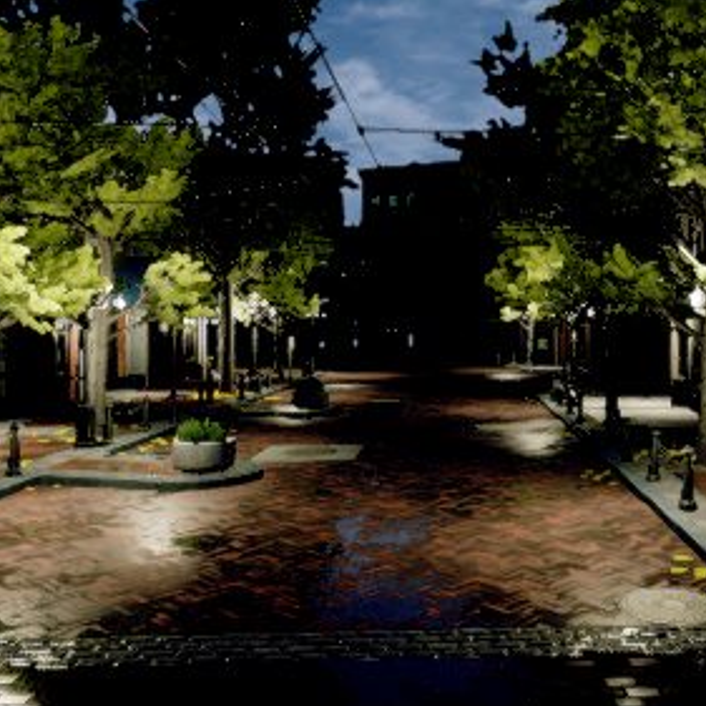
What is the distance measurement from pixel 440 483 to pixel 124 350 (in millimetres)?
22297

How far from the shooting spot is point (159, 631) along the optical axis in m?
7.72

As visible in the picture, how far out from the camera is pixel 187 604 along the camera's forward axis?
8.41 m

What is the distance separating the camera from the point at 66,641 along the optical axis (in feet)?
24.9

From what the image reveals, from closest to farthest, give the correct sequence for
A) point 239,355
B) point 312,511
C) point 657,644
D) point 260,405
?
point 657,644, point 312,511, point 260,405, point 239,355

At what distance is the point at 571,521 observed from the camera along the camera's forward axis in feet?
35.7

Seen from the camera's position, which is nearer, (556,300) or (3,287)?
(3,287)

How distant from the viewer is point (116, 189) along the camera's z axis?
742 inches

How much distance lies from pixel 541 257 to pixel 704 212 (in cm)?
1292

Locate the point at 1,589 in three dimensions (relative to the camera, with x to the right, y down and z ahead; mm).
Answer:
(-3437, 2374, 9231)

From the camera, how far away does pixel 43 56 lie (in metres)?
13.4

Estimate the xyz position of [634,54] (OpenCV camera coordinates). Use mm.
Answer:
(3280, -3509, 8811)

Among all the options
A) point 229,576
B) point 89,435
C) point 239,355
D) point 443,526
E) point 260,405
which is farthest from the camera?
point 239,355

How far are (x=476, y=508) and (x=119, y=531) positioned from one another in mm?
4782

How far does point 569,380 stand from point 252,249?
1198 cm

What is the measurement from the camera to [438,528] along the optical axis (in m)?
10.8

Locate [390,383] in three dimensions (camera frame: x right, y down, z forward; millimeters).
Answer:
(1926, 1330, 37146)

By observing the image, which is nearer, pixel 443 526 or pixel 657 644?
pixel 657 644

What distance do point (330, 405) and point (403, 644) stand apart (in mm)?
20404

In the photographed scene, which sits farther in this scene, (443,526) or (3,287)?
(3,287)

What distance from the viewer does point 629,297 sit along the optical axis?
14.4 metres

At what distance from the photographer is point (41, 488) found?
574 inches

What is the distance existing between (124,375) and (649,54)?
27940 millimetres
